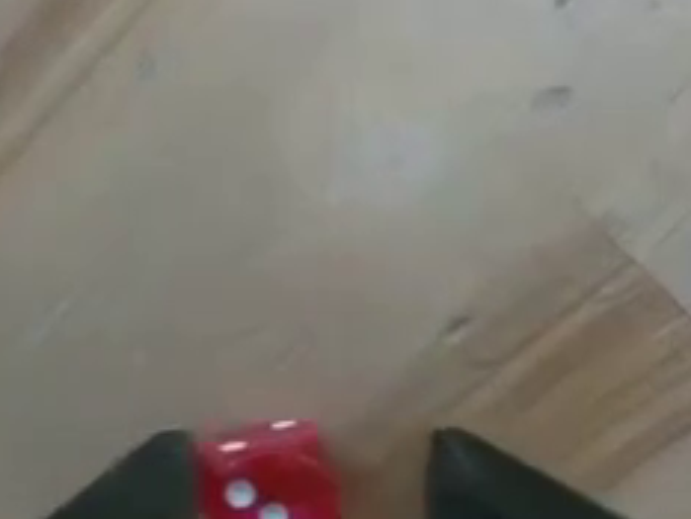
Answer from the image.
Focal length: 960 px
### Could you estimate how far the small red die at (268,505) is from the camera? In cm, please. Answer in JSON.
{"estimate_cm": 10.3}

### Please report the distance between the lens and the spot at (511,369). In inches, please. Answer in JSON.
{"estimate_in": 4.5}

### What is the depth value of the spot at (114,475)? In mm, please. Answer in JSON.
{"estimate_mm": 88}

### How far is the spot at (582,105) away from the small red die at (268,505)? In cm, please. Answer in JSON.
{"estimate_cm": 5.7}

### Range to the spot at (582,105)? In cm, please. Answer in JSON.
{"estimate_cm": 11.3}

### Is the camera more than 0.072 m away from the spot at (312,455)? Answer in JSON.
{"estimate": true}

